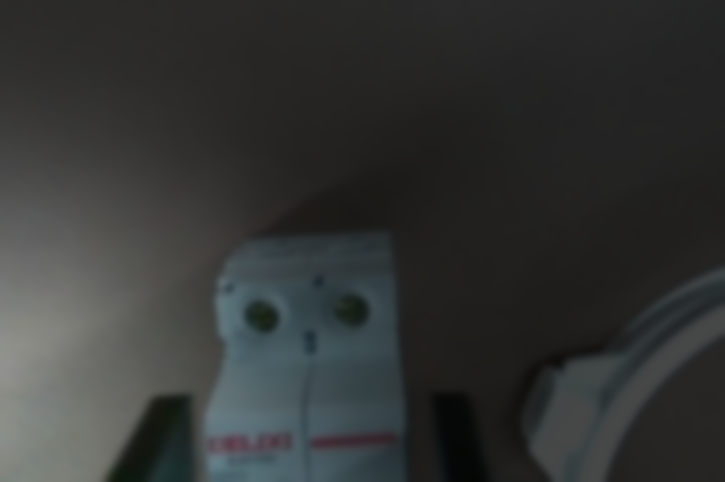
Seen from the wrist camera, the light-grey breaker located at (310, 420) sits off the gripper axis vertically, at 1.0 centimeters up.
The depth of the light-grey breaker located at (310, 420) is 14.8 centimeters.
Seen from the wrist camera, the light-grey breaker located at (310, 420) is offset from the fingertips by 0.1 centimeters right.
